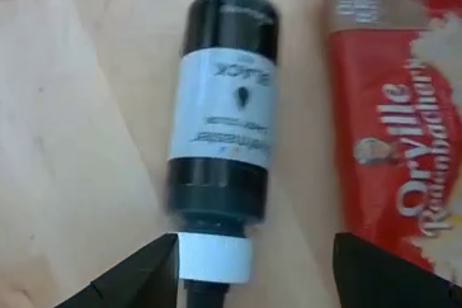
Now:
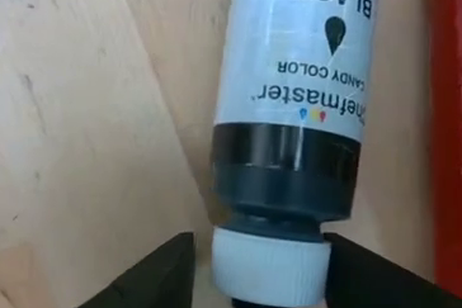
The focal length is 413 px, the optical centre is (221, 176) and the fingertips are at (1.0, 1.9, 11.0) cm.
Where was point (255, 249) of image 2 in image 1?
[197, 242]
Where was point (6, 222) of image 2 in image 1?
[26, 240]
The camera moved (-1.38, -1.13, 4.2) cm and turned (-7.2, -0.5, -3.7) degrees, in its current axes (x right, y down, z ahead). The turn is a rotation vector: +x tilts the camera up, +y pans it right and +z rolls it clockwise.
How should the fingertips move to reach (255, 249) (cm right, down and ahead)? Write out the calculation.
Match in image 1: (197, 242)
Lens distortion: small
Without the rotation = (197, 242) rotated by (7.2, 0.5, 3.7) degrees = (198, 188)
Disparity in y = 188 - 249 = -61 px
Pixels from centre = 188 - 176 = 12 px
Depth = (focal length * move down - pixels from centre * move ahead) / disparity = (413 * (-1.13) - 12 * 4.2) / (-61) = (-466.69 - 50.4) / (-61) = -517.09 / (-61) = 8.5 cm
Right of the camera = (x - centre x) * depth / focal length = (255 - 221) * 8.5 / 413 = 0.7 cm
Down from the camera = (y - centre y) * depth / focal length = (249 - 176) * 8.5 / 413 = 1.5 cm
Offset = (right, down, depth) - fingertips = (0.7, 1.5, 8.5) - (1.0, 1.9, 11.0) = (-0.3, -0.4, -2.5) cm
Would the fingertips close on that exact spot? maybe
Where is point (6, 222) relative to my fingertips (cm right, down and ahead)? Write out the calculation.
Match in image 1: (26, 240)
Lens distortion: small
Without the rotation = (26, 240) rotated by (7.2, 0.5, 3.7) degrees = (30, 175)
Disparity in y = 175 - 222 = -47 px
Pixels from centre = 175 - 176 = -1 px
Depth = (focal length * move down - pixels from centre * move ahead) / disparity = (413 * (-1.13) - (-1) * 4.2) / (-47) = (-466.69 - (-4.2)) / (-47) = -462.49 / (-47) = 9.8 cm
Right of the camera = (x - centre x) * depth / focal length = (6 - 221) * 9.8 / 413 = -5.1 cm
Down from the camera = (y - centre y) * depth / focal length = (222 - 176) * 9.8 / 413 = 1.1 cm
Offset = (right, down, depth) - fingertips = (-5.1, 1.1, 9.8) - (1.0, 1.9, 11.0) = (-6.1, -0.8, -1.2) cm
Would the fingertips close on that exact spot? no
